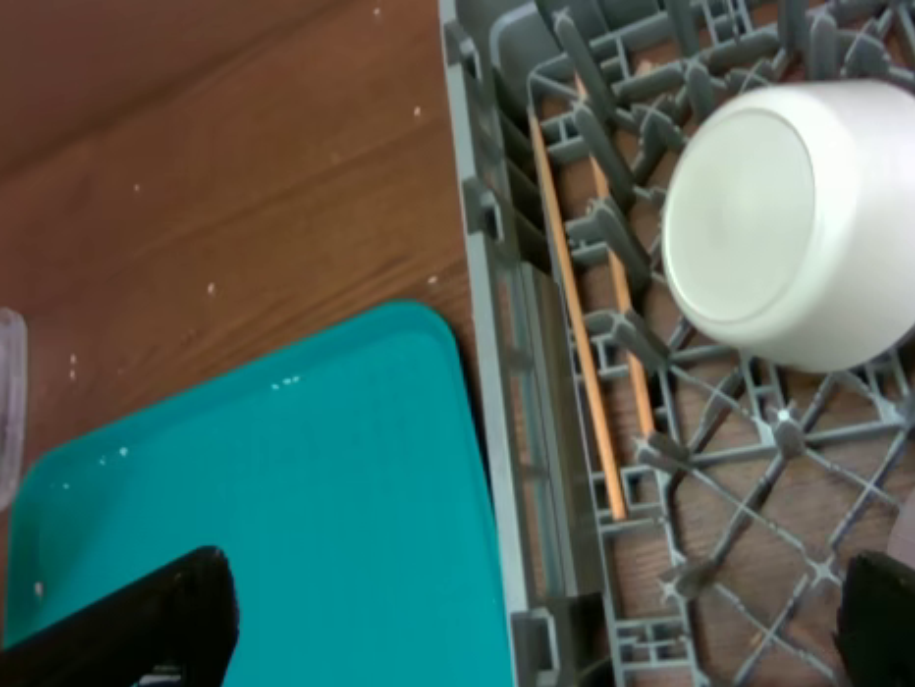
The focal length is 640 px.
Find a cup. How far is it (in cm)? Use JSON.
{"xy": [813, 187], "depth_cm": 21.1}
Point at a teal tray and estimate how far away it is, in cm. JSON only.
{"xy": [303, 464], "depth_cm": 41.5}
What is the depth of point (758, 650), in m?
0.28
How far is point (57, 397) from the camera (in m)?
0.54
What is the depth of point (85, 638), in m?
0.07
